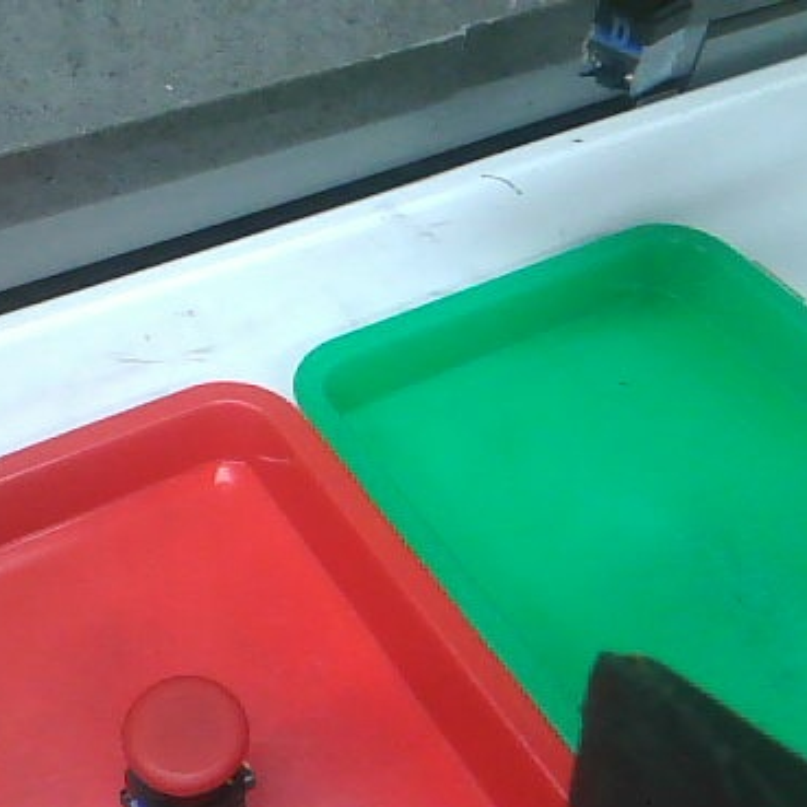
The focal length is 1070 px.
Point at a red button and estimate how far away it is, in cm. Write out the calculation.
Position in the image: (189, 727)
Endpoints: (123, 737), (248, 737)
Apparent size = 248 − 123 = 125 px
Actual size ≈ 3.7 cm
Distance from the camera = focal length × actual size / apparent size = 1070 × 3.7 / 125 = 31.7 cm
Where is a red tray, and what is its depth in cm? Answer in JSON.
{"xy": [189, 534], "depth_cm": 46.0}
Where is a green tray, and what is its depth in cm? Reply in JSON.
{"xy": [630, 449], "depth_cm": 50.1}
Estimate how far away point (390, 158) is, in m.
0.62
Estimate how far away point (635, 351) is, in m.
0.55
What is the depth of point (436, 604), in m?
0.41
